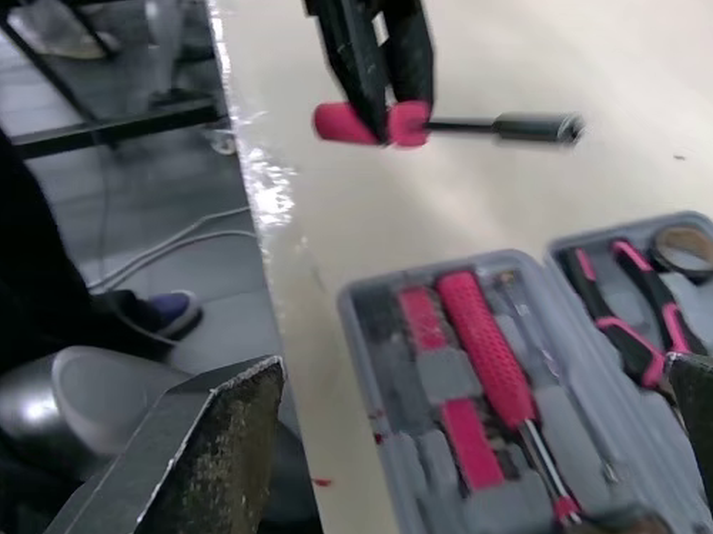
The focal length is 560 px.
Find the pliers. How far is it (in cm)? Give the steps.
Location: (367, 67)
Edges: (335, 75), (428, 35)
Apparent size = sqrt((428 - 335)**2 + (75 - 35)**2) = 101 px
Actual size ~ 4.4 cm
Depth = focal length * actual size / apparent size = 560 * 4.4 / 101 = 24.4 cm
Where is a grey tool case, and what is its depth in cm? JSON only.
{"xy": [616, 442], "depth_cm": 26.4}
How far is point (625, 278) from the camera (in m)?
0.328
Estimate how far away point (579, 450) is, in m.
0.261
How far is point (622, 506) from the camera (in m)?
0.247
